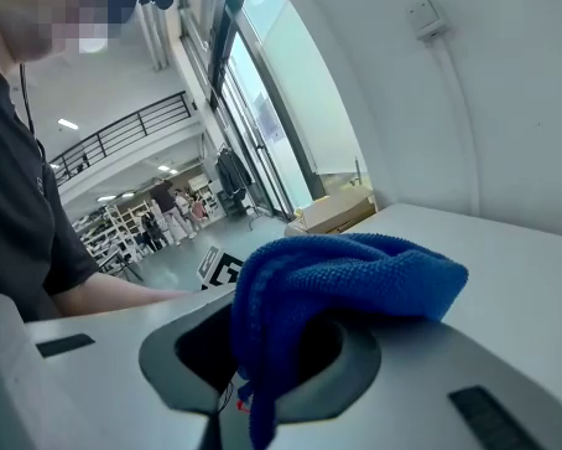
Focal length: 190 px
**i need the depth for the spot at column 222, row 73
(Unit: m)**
Roughly 1.985m

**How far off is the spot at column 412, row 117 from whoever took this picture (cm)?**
Roughly 42.3cm

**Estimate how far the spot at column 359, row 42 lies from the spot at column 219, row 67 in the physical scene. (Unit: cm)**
Roughly 240.9cm

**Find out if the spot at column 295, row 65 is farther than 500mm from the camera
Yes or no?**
Yes

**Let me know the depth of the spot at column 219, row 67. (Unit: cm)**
Roughly 186.6cm

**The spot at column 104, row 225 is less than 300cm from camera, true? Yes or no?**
No

